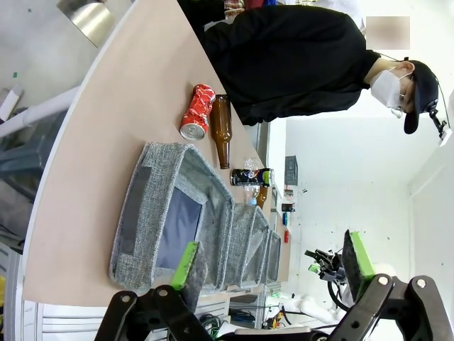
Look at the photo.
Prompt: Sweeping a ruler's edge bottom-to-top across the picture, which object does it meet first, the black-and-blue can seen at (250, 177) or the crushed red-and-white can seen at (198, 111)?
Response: the black-and-blue can

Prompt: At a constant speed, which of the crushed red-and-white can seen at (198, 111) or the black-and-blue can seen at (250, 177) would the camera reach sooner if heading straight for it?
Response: the crushed red-and-white can

